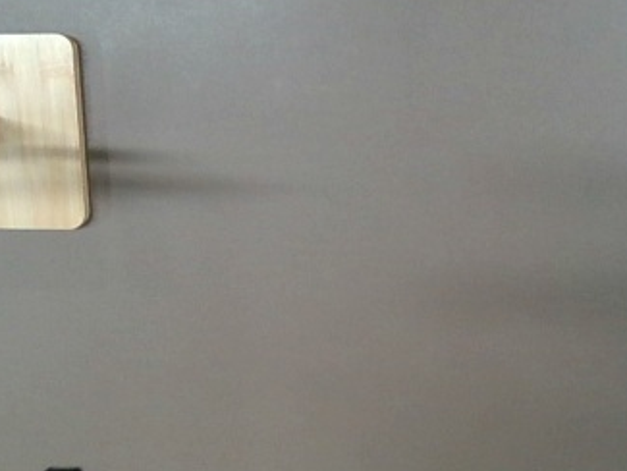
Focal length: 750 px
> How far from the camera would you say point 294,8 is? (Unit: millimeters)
597 millimeters
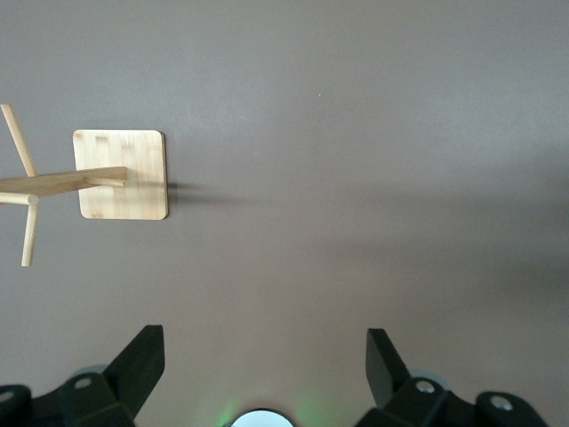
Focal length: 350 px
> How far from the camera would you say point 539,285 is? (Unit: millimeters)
649 millimeters
